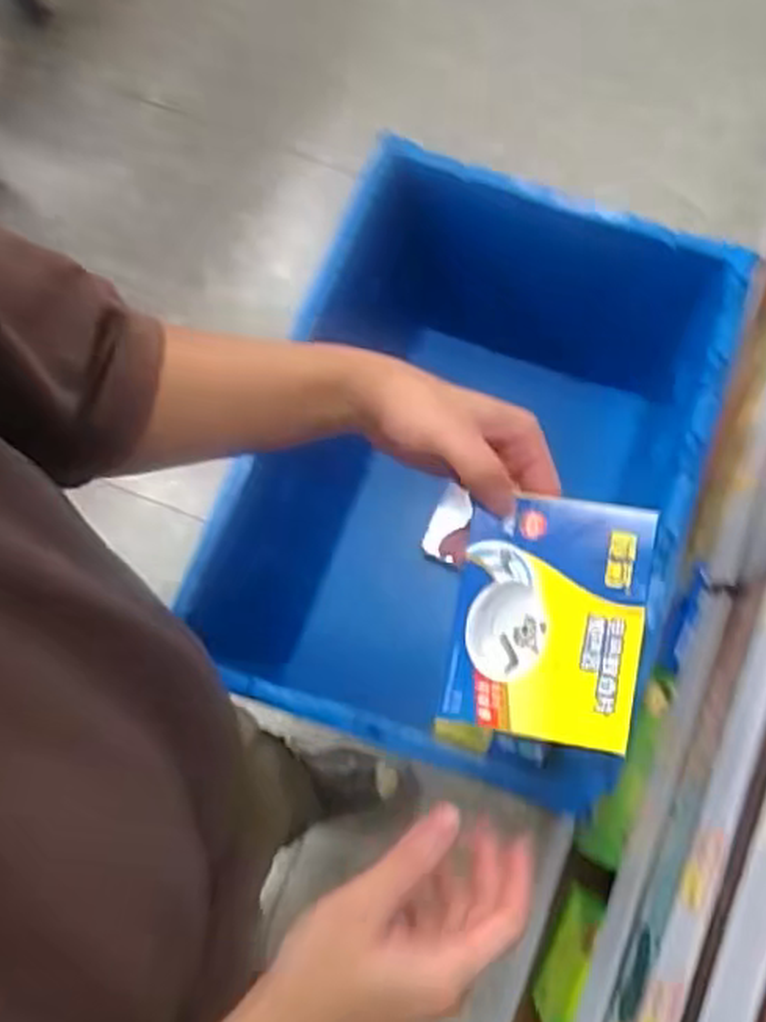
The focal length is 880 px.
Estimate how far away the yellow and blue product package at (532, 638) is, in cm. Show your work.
Edges: (546, 499), (547, 744)
Real span ≈ 13.3 cm
Apparent span = √((547 - 546)² + (744 - 499)²) = 245 px
Distance from the camera = focal length · real span / apparent span = 880 · 13.3 / 245 = 47.8 cm
